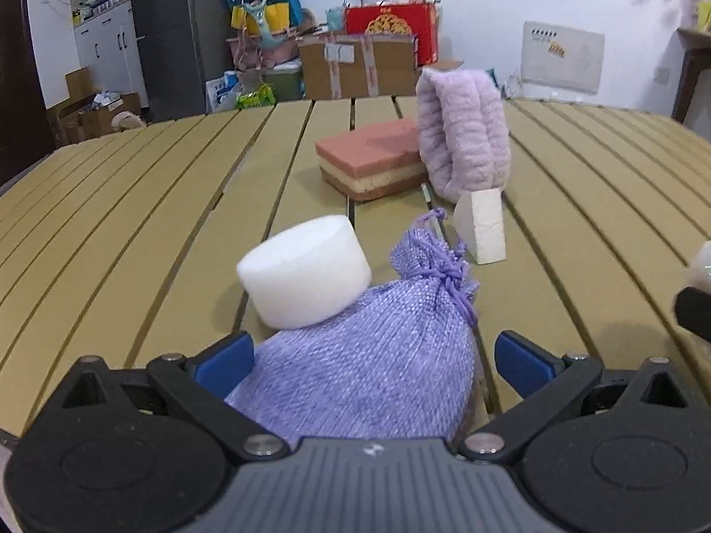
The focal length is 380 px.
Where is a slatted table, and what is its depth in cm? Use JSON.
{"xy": [607, 218], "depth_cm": 26.1}
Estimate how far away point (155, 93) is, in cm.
192.0
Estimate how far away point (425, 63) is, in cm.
148.9
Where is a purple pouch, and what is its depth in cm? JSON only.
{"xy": [378, 360], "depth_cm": 13.6}
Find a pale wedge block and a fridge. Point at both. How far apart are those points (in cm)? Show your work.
Pale wedge block: pixel (482, 228), depth ~ 22.0 cm
Fridge: pixel (185, 4), depth ~ 153.8 cm
Gap across the image ~ 164.2 cm
Depth gap = 153.8 - 22.0 = 131.8 cm
Distance = sqrt(gap across the image**2 + depth gap**2) = sqrt(164.2**2 + 131.8**2) = 210.6 cm
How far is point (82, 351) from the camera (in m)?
0.17
